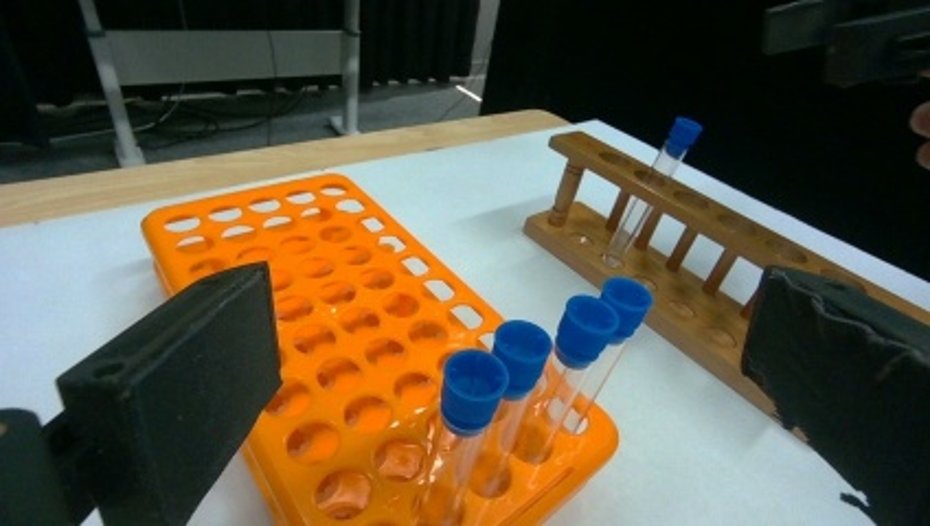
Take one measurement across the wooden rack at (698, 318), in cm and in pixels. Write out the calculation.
Actual size ≈ 9.2 cm
Edges: (678, 346), (747, 217)
Size in pixels = √((747 - 678)² + (346 - 217)²) = 146 px
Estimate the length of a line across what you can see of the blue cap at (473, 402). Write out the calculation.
Actual size ≈ 2.2 cm
Edges: (470, 436), (478, 350)
Size in pixels = √((478 - 470)² + (436 - 350)²) = 86 px
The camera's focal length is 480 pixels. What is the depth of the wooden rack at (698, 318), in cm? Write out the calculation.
Distance from the camera = focal length · actual size / size in pixels = 480 · 9.2 / 146 = 30.2 cm
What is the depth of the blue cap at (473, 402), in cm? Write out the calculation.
Distance from the camera = focal length · actual size / size in pixels = 480 · 2.2 / 86 = 12.3 cm
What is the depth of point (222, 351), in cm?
7.2
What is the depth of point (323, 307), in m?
0.223
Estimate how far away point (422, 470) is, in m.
0.167
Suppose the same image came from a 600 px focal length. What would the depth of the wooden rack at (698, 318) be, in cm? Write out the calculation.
Distance from the camera = focal length · actual size / size in pixels = 600 · 9.2 / 146 = 37.8 cm
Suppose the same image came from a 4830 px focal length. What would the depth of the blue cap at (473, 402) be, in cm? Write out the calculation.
Distance from the camera = focal length · actual size / size in pixels = 4830 · 2.2 / 86 = 123.6 cm
